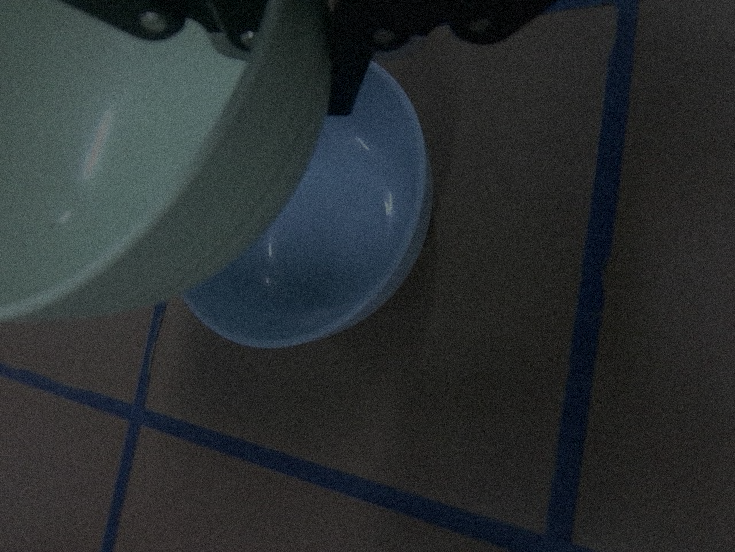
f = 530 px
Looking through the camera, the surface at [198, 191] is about 10.1 centimeters away.
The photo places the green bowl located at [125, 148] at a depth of 15.9 centimeters.
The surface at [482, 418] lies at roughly 23.2 centimeters from the camera.
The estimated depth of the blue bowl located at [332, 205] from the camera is 27.8 centimeters.
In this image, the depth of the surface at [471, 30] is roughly 11.0 centimeters.
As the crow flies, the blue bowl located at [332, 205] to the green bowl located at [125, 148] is 13.0 centimeters.
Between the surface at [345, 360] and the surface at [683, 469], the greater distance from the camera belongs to the surface at [345, 360].
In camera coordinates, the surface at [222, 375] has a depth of 29.9 centimeters.
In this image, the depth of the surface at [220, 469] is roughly 28.8 centimeters.
